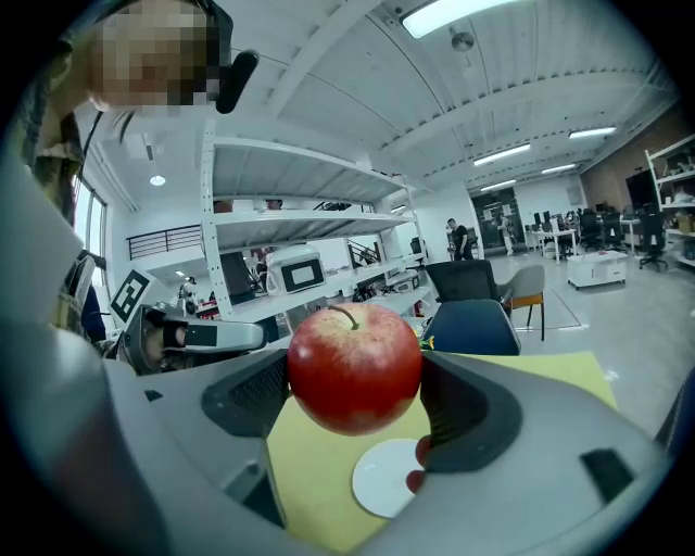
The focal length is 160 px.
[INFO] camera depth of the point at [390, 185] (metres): 1.67
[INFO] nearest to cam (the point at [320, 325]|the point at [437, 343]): point at [320, 325]
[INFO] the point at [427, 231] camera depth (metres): 5.07
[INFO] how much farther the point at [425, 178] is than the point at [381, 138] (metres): 1.77
